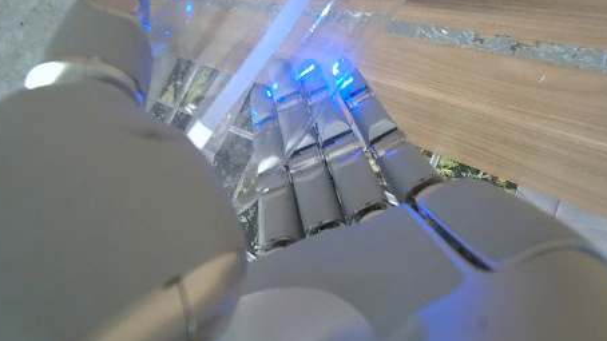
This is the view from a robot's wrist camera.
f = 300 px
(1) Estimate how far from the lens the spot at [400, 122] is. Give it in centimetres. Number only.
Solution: 42.6
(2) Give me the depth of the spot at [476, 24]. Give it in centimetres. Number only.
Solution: 20.3
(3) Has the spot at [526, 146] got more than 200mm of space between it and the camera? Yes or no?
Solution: Yes.
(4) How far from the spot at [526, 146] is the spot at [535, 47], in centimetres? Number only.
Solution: 14.2
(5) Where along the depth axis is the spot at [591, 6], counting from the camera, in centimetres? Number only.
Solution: 15.2
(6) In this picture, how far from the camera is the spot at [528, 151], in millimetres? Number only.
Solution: 308
